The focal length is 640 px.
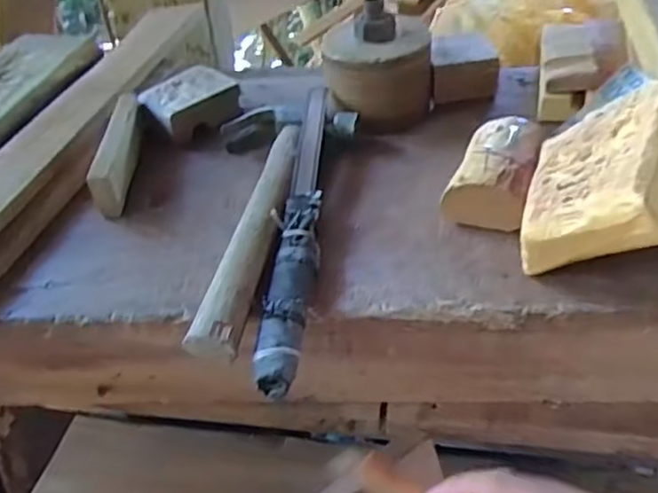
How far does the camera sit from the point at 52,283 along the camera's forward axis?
471 millimetres

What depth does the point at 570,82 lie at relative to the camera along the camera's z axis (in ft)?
1.855

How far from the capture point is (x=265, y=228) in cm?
46.7

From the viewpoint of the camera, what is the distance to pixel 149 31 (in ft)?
2.398

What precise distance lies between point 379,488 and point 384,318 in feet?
0.391

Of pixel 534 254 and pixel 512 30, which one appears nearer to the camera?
pixel 534 254

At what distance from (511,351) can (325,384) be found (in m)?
0.136

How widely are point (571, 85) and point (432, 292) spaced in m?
0.252

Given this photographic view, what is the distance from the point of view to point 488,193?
0.456 m

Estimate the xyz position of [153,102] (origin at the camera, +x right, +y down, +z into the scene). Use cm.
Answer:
(-16.6, -13.7, 60.1)

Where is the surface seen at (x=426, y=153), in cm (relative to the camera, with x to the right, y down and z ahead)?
(8.5, -8.1, 56.8)

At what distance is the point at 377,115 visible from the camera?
23.21 inches

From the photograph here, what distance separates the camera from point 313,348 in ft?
1.493

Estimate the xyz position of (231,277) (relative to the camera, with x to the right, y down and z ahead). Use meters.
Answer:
(-0.066, 0.021, 0.432)

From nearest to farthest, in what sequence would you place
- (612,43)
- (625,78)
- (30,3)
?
(625,78) < (612,43) < (30,3)

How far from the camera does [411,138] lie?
59.0 cm

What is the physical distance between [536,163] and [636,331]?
0.134 meters

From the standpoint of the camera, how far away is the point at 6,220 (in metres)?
0.494

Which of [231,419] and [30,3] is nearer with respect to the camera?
[231,419]

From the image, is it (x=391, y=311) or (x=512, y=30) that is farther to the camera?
(x=512, y=30)

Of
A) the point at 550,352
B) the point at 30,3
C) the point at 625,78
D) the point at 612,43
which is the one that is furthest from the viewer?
the point at 30,3

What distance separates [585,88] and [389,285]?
269 millimetres

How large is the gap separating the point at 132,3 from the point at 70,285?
0.539 metres
